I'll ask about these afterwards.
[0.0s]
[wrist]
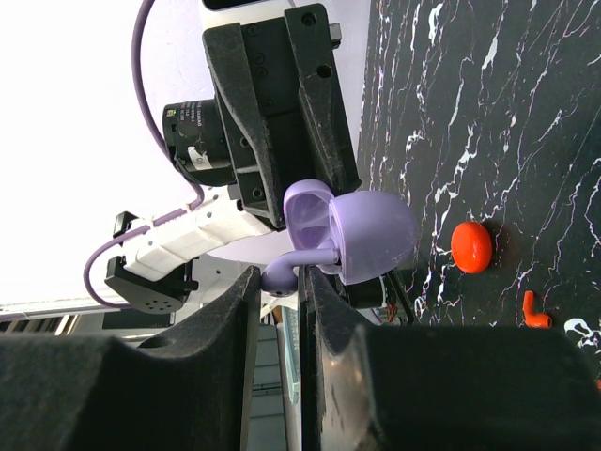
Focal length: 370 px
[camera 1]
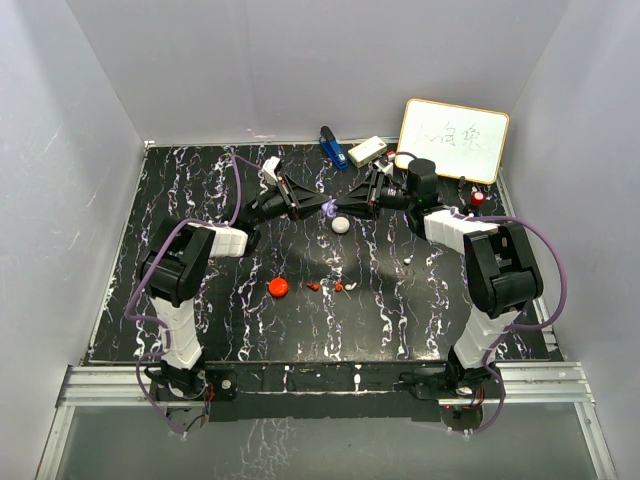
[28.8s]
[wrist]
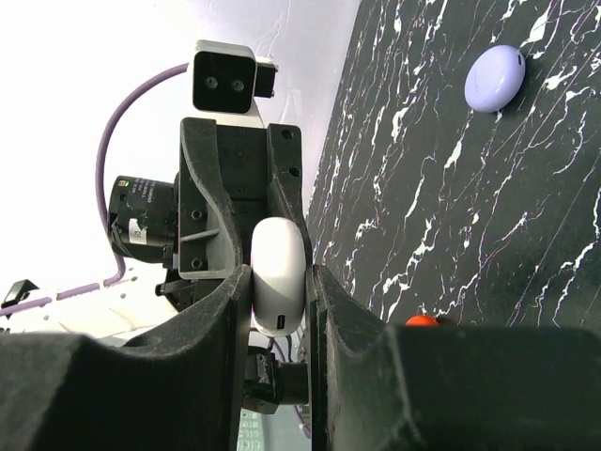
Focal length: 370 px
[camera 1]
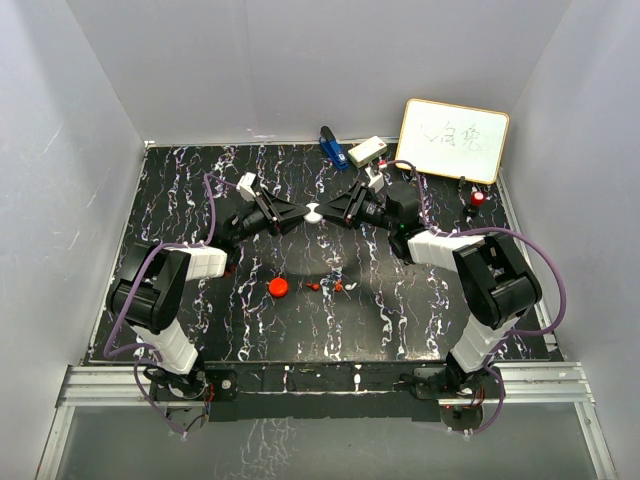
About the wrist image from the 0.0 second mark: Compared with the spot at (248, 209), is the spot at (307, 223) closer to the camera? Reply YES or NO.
YES
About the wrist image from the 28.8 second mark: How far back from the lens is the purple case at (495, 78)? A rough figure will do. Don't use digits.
twenty-seven centimetres
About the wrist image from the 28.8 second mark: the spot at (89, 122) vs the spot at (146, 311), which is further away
the spot at (89, 122)
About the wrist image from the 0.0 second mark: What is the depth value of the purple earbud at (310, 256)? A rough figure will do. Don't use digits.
fourteen centimetres
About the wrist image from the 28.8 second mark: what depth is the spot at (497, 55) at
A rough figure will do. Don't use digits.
twenty-seven centimetres
